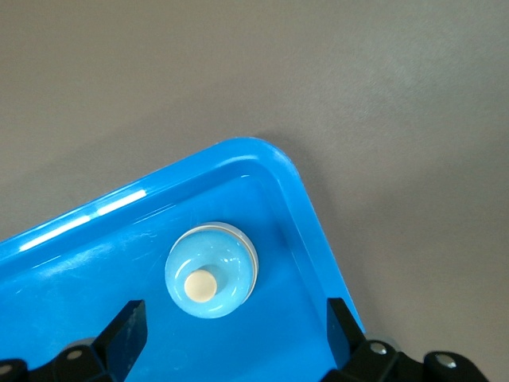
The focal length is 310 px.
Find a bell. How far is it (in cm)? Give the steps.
Pixel: (211, 269)
Opposite edges: (211, 223), (211, 318)
Size in the image = 318 − 223 = 95 px
True size ≈ 6.1 cm
Distance = focal length × true size ÷ size in the image = 310 × 6.1 ÷ 95 = 19.9 cm
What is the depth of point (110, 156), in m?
0.227
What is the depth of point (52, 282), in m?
0.235
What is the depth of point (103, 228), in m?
0.214
